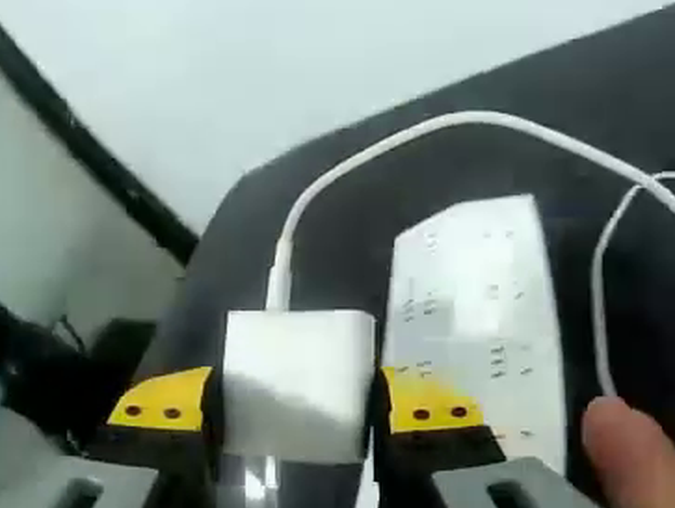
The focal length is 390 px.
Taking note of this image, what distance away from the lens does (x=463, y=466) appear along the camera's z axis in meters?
0.067

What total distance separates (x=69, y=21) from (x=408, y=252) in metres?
0.576

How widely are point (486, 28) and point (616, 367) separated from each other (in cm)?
36.1

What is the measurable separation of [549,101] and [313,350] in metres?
0.336

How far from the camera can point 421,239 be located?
0.870ft

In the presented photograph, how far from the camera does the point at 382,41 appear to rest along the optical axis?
0.397 m

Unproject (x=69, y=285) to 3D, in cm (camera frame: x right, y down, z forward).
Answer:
(-45.6, 7.3, 56.7)

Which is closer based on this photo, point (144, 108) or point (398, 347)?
point (398, 347)

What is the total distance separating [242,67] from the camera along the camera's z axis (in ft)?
1.480

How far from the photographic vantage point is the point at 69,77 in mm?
495

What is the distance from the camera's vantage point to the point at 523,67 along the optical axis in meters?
0.363

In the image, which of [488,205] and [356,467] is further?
[488,205]

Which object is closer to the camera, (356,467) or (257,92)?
(356,467)

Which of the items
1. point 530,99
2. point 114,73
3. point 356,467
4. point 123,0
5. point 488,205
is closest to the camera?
point 356,467

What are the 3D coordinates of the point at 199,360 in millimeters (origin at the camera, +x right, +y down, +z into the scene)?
(-133, 110, 367)

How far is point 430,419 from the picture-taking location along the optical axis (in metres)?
0.084

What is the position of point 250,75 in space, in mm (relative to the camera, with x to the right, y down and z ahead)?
(-111, -228, 459)

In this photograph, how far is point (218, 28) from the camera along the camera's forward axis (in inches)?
16.08

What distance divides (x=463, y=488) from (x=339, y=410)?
0.144 feet

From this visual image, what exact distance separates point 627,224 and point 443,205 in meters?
0.154

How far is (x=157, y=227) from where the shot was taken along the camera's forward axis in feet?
2.357

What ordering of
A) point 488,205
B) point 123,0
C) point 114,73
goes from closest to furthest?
point 488,205, point 123,0, point 114,73

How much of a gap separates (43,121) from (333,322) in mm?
721
